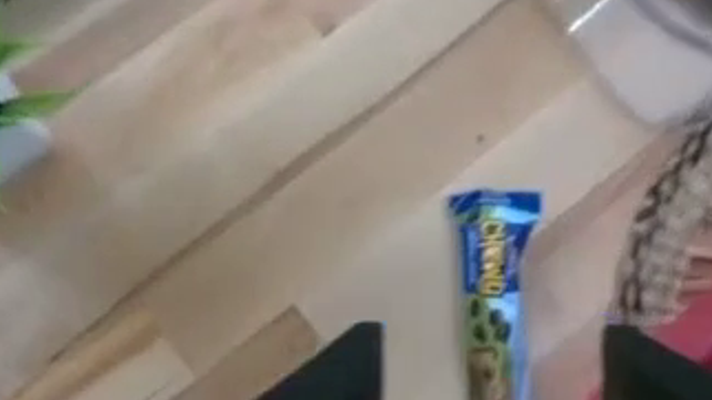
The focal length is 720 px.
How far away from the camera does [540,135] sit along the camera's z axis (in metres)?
0.329

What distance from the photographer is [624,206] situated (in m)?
0.325

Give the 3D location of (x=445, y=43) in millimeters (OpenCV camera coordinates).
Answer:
(42, -73, 334)

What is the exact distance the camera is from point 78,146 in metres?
0.327

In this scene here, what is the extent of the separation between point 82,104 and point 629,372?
29.3 cm

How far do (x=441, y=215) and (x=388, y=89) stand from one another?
63mm

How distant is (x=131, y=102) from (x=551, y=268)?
0.664 feet

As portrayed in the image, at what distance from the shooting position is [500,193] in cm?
30.9

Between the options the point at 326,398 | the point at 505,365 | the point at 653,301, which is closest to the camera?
the point at 326,398

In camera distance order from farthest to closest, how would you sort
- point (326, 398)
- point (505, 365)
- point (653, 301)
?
point (653, 301) → point (505, 365) → point (326, 398)

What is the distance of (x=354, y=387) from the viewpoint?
0.271 feet

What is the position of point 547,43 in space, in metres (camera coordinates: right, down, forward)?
(0.091, -0.074, 0.334)

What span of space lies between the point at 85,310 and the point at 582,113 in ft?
0.786

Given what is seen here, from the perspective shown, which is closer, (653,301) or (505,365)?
(505,365)

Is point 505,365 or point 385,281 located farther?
point 385,281

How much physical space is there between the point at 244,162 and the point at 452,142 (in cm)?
9.4

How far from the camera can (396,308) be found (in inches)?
12.58

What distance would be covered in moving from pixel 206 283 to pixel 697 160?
0.232 metres

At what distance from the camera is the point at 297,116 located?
0.329 metres

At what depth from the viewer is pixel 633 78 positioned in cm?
33.1

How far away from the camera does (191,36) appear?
333 millimetres

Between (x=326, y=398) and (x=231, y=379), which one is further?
(x=231, y=379)

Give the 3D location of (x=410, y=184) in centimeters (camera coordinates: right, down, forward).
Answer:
(2.5, -0.7, 32.6)
